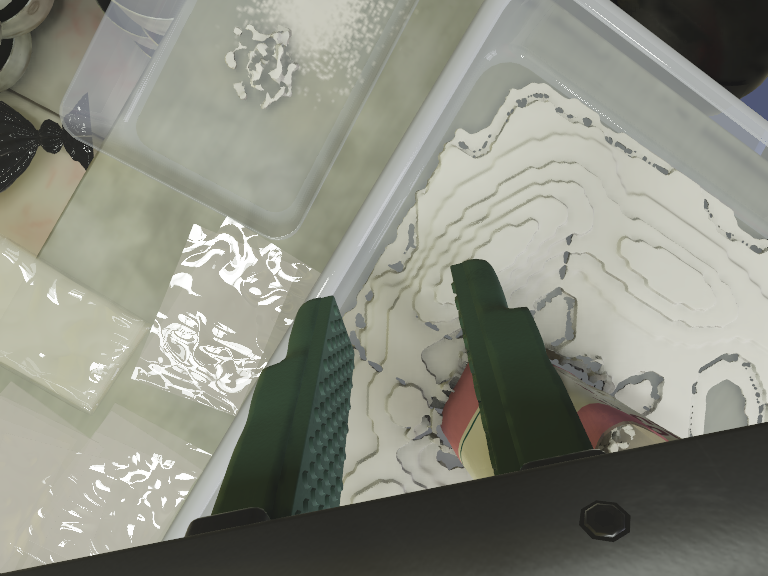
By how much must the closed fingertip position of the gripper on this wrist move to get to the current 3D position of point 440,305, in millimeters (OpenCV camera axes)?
(27, 3, 157)

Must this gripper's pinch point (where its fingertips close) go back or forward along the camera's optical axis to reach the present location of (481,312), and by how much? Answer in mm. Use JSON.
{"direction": "back", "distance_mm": 33}

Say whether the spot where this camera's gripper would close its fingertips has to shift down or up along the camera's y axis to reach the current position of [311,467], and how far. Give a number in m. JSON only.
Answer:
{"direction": "down", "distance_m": 0.025}

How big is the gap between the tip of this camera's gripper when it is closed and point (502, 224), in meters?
0.169

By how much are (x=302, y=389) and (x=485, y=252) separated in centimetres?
20.7

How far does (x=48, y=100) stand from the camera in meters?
0.919

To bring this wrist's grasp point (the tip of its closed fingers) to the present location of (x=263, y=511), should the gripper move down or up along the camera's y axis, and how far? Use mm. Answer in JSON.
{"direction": "down", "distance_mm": 27}

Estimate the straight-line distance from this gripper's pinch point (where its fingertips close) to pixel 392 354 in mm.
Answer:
163

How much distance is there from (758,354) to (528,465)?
1.135 feet

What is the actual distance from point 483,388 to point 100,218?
0.863 ft

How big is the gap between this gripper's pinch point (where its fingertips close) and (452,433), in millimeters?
160

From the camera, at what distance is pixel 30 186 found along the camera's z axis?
0.930 meters

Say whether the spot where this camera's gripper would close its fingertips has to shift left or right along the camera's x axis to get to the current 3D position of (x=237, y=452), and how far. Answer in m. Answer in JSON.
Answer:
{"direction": "left", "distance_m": 0.031}

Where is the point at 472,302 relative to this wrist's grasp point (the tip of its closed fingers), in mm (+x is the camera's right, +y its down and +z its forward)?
(15, -3, -27)

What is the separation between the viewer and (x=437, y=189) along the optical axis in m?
0.310

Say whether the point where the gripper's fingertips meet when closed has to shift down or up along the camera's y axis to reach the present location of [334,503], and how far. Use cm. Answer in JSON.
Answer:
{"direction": "down", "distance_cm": 3.5}

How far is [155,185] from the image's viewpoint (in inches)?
11.66

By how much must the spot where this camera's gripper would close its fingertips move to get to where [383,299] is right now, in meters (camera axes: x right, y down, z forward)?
(-0.005, 0.000, 0.158)

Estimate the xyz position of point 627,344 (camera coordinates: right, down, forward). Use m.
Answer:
(0.147, 0.034, 0.337)

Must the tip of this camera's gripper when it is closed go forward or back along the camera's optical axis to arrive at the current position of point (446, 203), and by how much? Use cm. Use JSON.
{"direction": "forward", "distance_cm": 15.7}
